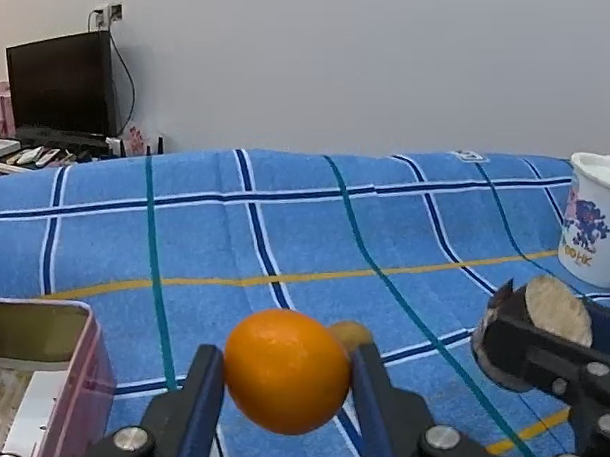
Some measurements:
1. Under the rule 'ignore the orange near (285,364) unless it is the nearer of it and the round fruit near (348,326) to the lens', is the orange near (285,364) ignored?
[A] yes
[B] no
[B]
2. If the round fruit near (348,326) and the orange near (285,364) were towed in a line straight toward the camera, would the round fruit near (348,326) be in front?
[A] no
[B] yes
[A]
